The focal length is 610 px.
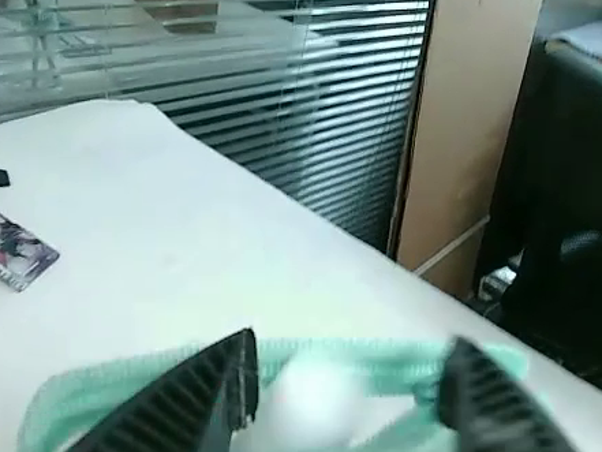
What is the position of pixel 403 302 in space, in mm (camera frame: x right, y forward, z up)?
(83, 497, -62)

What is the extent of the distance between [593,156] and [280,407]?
0.438 m

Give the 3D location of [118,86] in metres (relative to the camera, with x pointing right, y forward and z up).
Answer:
(-0.221, 0.752, 0.168)

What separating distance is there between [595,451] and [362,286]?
0.666 feet

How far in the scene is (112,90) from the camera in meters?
0.749

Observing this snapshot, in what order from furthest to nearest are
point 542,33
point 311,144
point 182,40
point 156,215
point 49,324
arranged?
point 542,33
point 311,144
point 182,40
point 156,215
point 49,324

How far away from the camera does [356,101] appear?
1092mm

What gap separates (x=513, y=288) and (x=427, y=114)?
1.472 ft

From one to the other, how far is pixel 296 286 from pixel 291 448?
0.360 meters

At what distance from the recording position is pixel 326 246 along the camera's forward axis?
546 millimetres

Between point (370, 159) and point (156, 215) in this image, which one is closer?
point (156, 215)

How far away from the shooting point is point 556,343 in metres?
0.627

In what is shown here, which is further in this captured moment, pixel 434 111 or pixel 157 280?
pixel 434 111

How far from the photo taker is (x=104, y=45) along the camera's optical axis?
2.354 feet

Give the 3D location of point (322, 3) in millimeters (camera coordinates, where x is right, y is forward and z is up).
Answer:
(33, 934, 331)

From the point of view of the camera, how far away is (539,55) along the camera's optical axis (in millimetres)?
1342

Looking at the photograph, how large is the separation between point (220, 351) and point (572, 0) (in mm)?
1486

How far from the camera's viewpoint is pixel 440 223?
1.241 m

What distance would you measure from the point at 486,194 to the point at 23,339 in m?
1.147

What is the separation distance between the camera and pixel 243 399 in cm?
12.4

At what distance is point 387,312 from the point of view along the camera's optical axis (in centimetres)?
48.4

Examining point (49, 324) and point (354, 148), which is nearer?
point (49, 324)

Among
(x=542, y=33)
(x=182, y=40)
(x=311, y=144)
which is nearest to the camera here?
(x=182, y=40)
